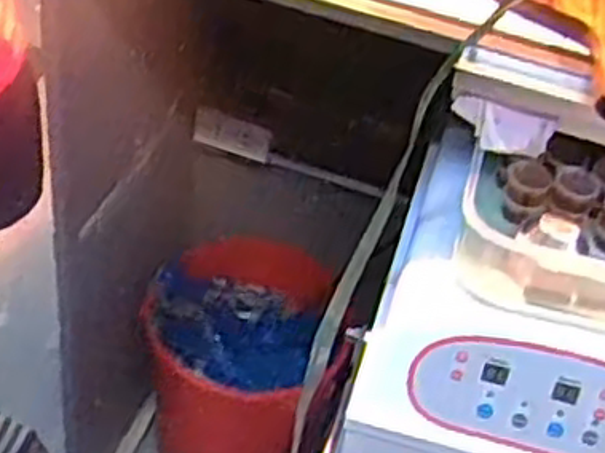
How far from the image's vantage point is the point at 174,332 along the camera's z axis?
1.562m

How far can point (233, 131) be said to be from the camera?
1526 millimetres

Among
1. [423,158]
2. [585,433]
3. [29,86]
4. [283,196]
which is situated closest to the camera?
[585,433]

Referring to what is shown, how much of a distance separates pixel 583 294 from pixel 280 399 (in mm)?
698

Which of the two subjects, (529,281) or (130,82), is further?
(130,82)

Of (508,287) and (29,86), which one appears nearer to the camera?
(508,287)

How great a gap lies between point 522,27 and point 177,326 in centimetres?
81.8

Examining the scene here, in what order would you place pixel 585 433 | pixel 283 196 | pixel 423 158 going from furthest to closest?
pixel 283 196 → pixel 423 158 → pixel 585 433

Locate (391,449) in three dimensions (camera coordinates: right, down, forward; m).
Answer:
(0.081, 0.203, 0.937)

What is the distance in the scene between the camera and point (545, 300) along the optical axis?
3.027 ft

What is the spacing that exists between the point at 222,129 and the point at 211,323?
30.1 cm

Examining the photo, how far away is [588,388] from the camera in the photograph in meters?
0.896

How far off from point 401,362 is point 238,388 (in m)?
0.566

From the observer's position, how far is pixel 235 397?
5.023 feet

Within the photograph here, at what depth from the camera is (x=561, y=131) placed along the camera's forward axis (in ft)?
3.060

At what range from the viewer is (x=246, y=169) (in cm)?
161.6

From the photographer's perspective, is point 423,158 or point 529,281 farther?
point 423,158

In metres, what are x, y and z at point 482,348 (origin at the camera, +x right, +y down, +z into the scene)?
(0.158, 0.107, 0.899)

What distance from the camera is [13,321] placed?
6.678 feet

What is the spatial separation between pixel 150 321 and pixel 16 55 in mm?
486

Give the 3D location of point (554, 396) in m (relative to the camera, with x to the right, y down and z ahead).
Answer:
(0.221, 0.149, 0.901)

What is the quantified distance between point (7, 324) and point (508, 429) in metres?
1.358

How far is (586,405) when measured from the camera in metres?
0.898
